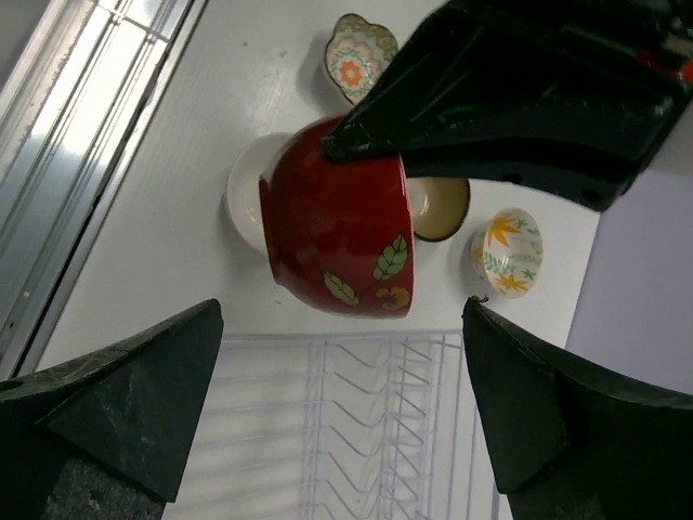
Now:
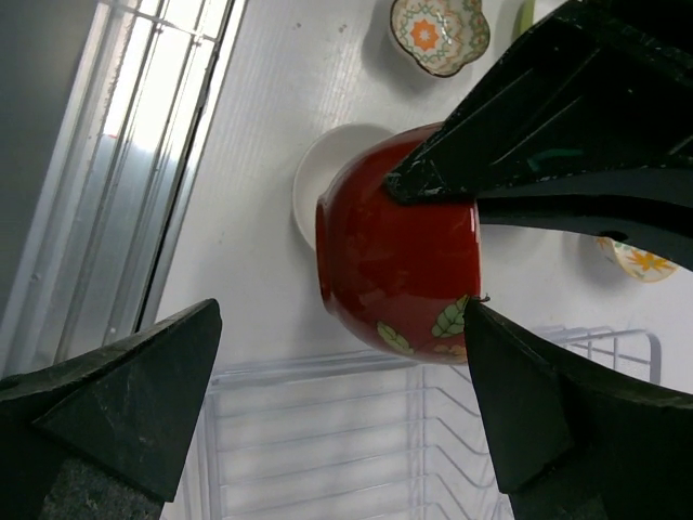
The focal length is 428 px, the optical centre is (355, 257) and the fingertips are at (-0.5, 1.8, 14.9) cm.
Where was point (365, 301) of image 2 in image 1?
[310, 256]
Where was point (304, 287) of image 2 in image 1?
[226, 271]
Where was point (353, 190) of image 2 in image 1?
[294, 159]
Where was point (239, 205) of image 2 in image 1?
[173, 191]
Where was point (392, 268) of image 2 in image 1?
[335, 221]
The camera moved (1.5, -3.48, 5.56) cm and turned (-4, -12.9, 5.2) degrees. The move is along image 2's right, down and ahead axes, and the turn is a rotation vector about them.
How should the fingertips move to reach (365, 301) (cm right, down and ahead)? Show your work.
Match in image 1: (310, 256)
Lens distortion: small
Corrected for the turn = (310, 256) rotated by (4, 12.9, -5.2) degrees = (405, 226)
Disparity in y = 226 - 301 = -75 px
Pixels from centre = 226 - 257 = -31 px
Depth = (focal length * move down - pixels from centre * move ahead) / disparity = (428 * (-3.48) - (-31) * 5.56) / (-75) = (-1489.44 - (-172.36)) / (-75) = -1317.08 / (-75) = 17.6 cm
Right of the camera = (x - centre x) * depth / focal length = (365 - 355) * 17.6 / 428 = 0.4 cm
Down from the camera = (y - centre y) * depth / focal length = (301 - 257) * 17.6 / 428 = 1.8 cm
Offset = (right, down, depth) - fingertips = (0.4, 1.8, 17.6) - (-0.5, 1.8, 14.9) = (0.9, 0.0, 2.7) cm
Between the fingers? no
